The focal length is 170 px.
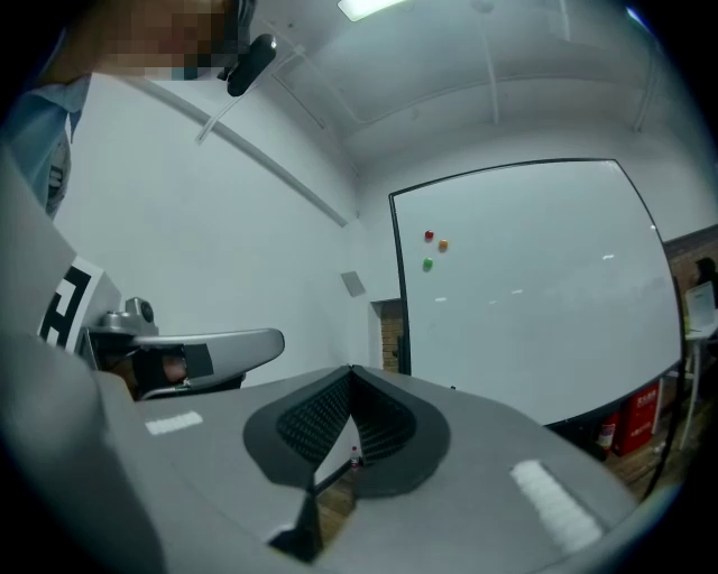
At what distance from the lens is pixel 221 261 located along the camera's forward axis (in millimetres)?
616

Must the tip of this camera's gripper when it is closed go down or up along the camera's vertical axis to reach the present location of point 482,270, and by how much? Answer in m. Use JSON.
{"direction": "up", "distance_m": 0.094}

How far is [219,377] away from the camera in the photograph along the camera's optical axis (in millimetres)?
77

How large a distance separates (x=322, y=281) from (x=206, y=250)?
2.332 ft

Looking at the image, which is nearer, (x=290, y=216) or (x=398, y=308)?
(x=290, y=216)

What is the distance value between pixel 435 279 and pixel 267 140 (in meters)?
1.272

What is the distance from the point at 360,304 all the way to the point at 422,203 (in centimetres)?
92.3

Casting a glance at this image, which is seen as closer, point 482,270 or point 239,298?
point 482,270

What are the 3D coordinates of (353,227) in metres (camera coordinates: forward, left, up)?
(1.446, 0.046, 0.509)

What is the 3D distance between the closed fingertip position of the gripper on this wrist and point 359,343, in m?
1.223

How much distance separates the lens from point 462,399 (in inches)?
2.40

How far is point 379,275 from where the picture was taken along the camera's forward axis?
1386mm

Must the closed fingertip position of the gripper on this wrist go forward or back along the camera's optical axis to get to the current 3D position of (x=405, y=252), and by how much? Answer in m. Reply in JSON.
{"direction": "forward", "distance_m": 0.456}

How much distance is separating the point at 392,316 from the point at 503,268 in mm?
1045

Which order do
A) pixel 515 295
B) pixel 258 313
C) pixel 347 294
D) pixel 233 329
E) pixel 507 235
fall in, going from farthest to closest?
pixel 347 294 → pixel 258 313 → pixel 233 329 → pixel 507 235 → pixel 515 295

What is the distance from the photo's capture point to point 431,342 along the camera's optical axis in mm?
457

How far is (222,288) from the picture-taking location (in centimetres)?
60.5

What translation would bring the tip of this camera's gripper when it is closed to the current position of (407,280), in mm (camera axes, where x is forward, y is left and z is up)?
(430, -164, 66)

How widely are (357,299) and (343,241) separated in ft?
1.724

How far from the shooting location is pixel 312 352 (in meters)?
0.952

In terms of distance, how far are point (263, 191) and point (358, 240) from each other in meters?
0.804

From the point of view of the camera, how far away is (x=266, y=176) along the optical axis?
86.6cm

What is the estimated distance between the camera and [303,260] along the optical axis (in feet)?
3.402

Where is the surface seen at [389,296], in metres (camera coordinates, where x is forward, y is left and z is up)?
(1.308, -0.239, -0.092)

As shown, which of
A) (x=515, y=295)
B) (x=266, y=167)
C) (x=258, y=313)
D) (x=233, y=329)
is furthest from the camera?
(x=266, y=167)

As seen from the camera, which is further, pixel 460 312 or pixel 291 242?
pixel 291 242

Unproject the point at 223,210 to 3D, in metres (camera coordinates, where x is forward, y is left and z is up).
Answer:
(0.640, 0.641, 0.354)
